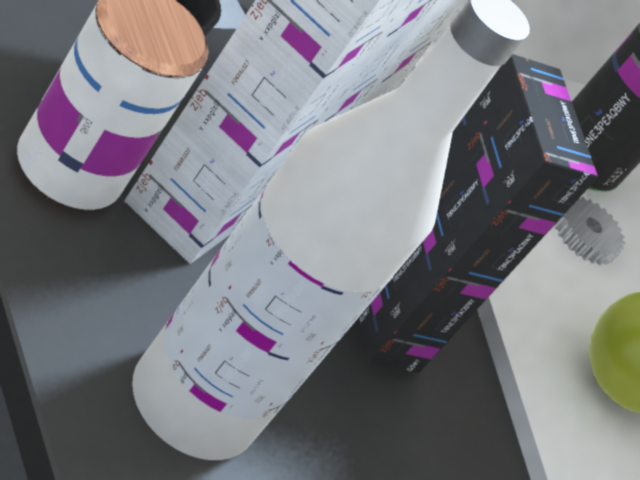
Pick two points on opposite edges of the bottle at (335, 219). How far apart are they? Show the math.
True size ≈ 7.4 cm
Edge pixels: (277, 171), (397, 270)
Size in pixels = sqrt((397 - 277)^2 + (270 - 171)^2) = 156 px
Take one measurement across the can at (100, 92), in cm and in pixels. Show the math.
True size ≈ 6.5 cm
Edge pixels: (59, 69), (162, 128)
Size in pixels = sqrt((162 - 59)^2 + (128 - 69)^2) = 119 px
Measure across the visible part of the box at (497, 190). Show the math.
True size ≈ 19.8 cm
Edge pixels: (371, 362), (568, 95)
Size in pixels = sqrt((568 - 371)^2 + (362 - 95)^2) = 332 px
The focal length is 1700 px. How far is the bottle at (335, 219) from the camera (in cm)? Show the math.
Distance from the camera = focal length * true size / size in pixels = 1700 * 7.4 / 156 = 80.6 cm
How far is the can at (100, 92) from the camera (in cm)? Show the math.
Distance from the camera = focal length * true size / size in pixels = 1700 * 6.5 / 119 = 92.9 cm
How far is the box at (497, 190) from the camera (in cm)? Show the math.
Distance from the camera = focal length * true size / size in pixels = 1700 * 19.8 / 332 = 101.4 cm
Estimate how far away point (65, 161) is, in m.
0.945
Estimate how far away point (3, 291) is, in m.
0.909
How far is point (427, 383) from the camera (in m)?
1.031
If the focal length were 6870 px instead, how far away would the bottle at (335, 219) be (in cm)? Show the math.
Distance from the camera = focal length * true size / size in pixels = 6870 * 7.4 / 156 = 325.9 cm
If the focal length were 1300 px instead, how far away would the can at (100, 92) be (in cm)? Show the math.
Distance from the camera = focal length * true size / size in pixels = 1300 * 6.5 / 119 = 71.0 cm
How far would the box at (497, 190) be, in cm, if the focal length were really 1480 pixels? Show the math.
Distance from the camera = focal length * true size / size in pixels = 1480 * 19.8 / 332 = 88.3 cm
